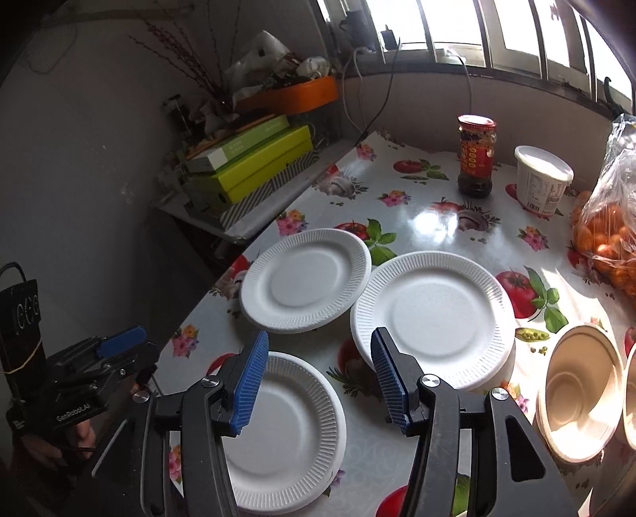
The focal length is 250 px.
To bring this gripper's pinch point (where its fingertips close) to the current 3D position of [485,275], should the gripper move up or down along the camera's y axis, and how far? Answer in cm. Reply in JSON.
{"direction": "up", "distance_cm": 3.1}

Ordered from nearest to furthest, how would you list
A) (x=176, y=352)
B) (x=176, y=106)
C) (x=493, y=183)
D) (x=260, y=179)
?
1. (x=176, y=352)
2. (x=493, y=183)
3. (x=260, y=179)
4. (x=176, y=106)

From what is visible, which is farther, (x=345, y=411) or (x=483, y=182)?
(x=483, y=182)

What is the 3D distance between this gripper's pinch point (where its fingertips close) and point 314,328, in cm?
12.2

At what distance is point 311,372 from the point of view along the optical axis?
0.223 m

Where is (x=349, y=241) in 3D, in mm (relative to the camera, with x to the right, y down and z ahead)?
(43, -40, 328)

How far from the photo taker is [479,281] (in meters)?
0.235

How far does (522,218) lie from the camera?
0.939 feet

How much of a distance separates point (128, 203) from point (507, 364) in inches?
47.09

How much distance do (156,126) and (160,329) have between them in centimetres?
97.0

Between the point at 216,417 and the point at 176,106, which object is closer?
the point at 216,417

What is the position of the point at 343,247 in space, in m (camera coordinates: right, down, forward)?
(0.035, -0.030, 0.329)

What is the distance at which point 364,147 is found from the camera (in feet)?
1.628

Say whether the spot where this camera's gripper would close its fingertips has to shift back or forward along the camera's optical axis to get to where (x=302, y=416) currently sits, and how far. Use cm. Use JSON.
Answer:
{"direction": "forward", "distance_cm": 7.1}

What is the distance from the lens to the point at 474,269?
9.68 inches

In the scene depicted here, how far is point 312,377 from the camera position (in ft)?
0.719

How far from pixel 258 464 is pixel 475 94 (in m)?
0.742

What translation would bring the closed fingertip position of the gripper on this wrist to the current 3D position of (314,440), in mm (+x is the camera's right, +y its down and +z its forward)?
(-4, 119, 56)

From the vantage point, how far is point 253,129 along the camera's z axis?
48.1 centimetres

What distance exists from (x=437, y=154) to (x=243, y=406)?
1.977 ft

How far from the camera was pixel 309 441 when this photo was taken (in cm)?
18.5

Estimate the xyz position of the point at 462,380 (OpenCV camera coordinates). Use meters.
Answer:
(0.124, 0.094, 0.167)

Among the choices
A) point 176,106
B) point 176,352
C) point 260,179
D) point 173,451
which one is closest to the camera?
point 173,451

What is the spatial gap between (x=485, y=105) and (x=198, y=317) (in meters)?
0.717

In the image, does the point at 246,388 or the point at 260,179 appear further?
the point at 260,179

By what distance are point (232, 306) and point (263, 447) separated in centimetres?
20.1

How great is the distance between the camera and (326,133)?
63.7 cm
